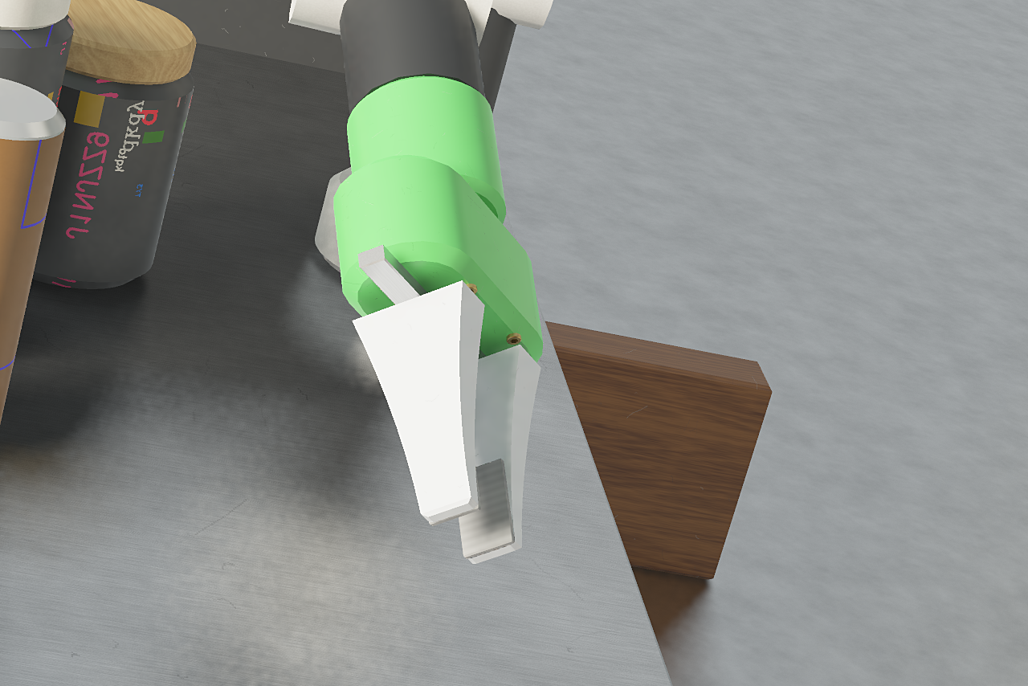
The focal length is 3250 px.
closer one? the surface at x=457, y=431 / the jar at x=116, y=143 the surface at x=457, y=431
Can you measure the jar at x=116, y=143 to the surface at x=470, y=643? In feet, please. 1.0 ft
Camera-to-surface at x=290, y=250 range? In feet, please. 4.8 ft
In this image, which is closer: the surface at x=526, y=428 or the surface at x=128, y=95? the surface at x=526, y=428
How far from the camera would you say the surface at x=470, y=643 is? In feet, please. 3.8 ft
From the camera, how far is the surface at x=101, y=62? In feet, please. 4.3 ft
